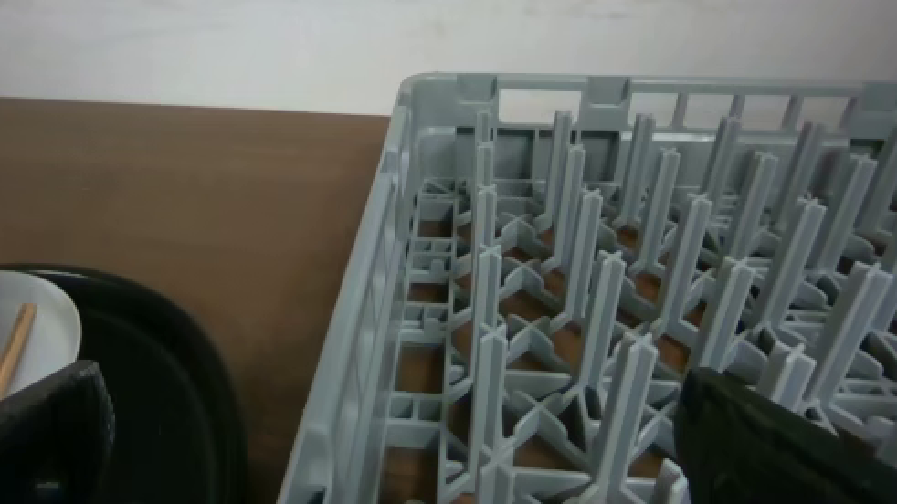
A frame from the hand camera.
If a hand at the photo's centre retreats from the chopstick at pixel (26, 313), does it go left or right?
Right.

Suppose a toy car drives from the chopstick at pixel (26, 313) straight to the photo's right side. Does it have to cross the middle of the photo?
Yes.

